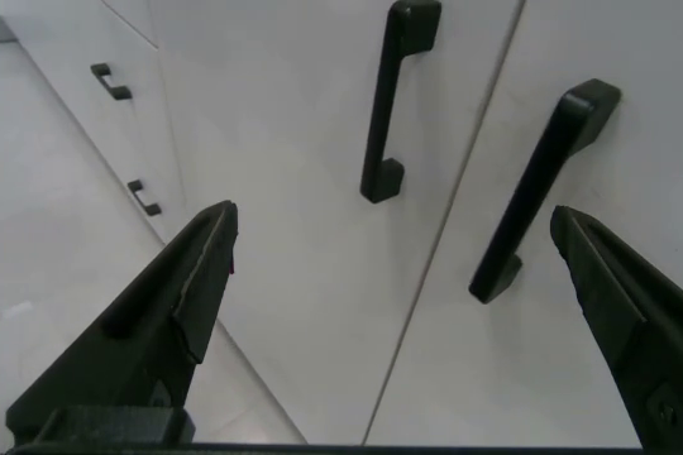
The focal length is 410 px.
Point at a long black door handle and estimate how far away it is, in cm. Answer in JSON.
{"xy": [586, 106], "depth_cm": 13.4}
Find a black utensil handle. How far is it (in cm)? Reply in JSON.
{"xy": [119, 92], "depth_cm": 56.1}
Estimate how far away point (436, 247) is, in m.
0.245
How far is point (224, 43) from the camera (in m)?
0.313
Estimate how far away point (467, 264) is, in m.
0.233
